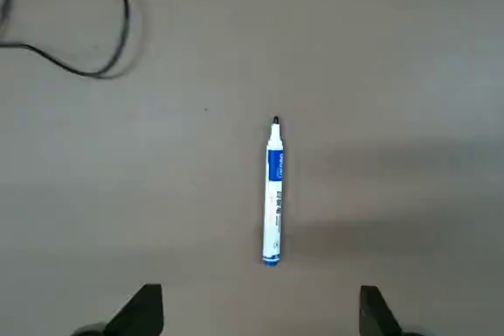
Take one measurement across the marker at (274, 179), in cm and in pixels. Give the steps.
Real span ≈ 13.7 cm
Edge pixels: (270, 265), (277, 117)
Span in pixels = √((277 − 270)² + (265 − 117)²) = 148 px
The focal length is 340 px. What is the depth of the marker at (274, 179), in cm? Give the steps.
Depth = focal length × real span / span in pixels = 340 × 13.7 / 148 = 31.5 cm
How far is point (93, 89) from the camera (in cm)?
30.9
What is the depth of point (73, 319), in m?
0.333
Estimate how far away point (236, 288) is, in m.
0.327
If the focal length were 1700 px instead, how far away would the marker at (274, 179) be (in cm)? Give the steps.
Depth = focal length × real span / span in pixels = 1700 × 13.7 / 148 = 157.4 cm
